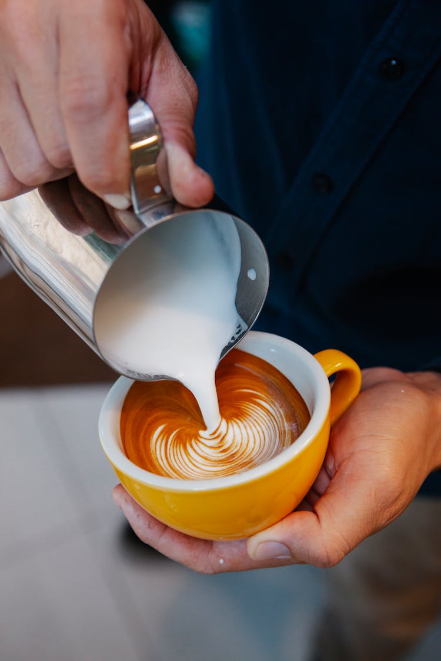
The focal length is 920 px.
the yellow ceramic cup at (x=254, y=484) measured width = 0.110 m.
